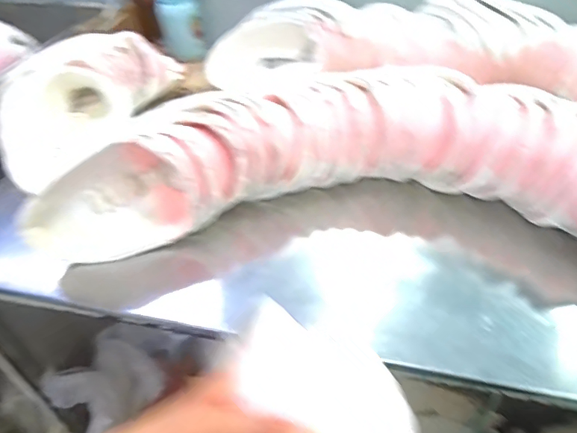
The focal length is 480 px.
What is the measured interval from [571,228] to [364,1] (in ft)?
2.06

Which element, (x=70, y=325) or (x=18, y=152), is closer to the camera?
(x=18, y=152)

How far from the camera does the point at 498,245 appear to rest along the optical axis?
618 mm

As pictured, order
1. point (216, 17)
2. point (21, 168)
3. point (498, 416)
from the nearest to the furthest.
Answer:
point (498, 416) → point (21, 168) → point (216, 17)

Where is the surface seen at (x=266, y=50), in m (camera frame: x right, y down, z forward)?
(-0.039, -0.305, 0.910)

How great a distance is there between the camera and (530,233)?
1.962ft

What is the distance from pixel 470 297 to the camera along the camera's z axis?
53.2cm

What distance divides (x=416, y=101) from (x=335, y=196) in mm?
172

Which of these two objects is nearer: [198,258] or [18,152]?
[198,258]

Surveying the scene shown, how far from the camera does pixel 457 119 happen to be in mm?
597

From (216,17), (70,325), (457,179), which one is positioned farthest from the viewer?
(216,17)

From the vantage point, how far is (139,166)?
65.7 centimetres

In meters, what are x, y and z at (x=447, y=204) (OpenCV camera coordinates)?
(0.220, -0.017, 0.650)

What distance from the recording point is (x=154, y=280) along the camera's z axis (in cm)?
65.8

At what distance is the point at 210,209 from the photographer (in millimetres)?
643

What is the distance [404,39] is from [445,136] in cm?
28.0

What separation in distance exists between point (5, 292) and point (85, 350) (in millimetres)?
346

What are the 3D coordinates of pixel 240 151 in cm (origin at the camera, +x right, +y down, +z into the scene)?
(-5.9, -8.1, 62.6)

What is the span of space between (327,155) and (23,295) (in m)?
0.42

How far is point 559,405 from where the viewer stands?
447mm

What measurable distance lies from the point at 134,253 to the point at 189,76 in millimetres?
467

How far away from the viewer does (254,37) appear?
0.89 metres

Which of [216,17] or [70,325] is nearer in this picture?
[70,325]
